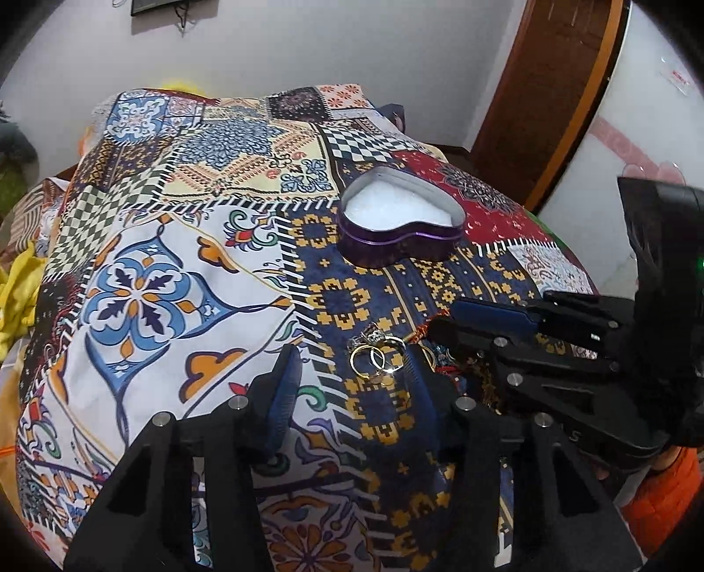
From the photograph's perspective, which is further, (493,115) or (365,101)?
(493,115)

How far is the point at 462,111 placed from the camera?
63.73 inches

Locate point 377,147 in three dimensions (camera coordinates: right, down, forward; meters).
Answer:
(0.034, -0.189, 0.340)

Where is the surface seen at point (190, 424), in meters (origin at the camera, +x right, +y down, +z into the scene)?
(-0.049, 0.042, 0.062)

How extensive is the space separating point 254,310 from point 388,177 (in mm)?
166

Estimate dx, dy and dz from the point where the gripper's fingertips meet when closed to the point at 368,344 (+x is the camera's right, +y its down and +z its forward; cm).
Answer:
(0.9, 0.0, 2.4)

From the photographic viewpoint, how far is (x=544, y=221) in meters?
0.981

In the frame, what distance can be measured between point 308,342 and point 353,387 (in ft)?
0.112

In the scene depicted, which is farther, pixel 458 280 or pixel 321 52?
pixel 321 52

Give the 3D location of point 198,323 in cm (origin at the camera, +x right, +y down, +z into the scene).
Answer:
(-8.4, 2.1, 12.9)

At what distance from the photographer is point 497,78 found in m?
1.348

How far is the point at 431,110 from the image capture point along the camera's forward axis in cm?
153.4

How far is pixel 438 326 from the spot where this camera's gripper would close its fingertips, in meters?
0.053

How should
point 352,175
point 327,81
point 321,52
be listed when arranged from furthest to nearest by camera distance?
point 327,81
point 321,52
point 352,175

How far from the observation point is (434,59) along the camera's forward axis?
3.903ft

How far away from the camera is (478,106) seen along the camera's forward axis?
1.616 meters

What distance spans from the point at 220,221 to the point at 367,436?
0.180 metres

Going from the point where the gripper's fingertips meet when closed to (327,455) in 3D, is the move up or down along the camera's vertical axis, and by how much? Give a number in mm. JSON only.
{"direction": "down", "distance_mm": 33}

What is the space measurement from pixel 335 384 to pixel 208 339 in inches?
2.69

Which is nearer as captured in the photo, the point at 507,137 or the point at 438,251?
the point at 438,251

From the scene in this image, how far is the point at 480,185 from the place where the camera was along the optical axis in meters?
0.303

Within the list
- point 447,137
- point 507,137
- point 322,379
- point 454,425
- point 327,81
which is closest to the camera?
point 454,425

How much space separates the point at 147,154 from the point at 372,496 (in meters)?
0.504

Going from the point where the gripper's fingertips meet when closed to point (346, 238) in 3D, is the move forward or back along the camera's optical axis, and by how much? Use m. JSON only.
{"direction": "forward", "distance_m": 0.054}

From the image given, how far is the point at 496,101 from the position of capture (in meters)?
1.462

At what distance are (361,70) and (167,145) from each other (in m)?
1.290

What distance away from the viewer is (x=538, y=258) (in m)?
0.219
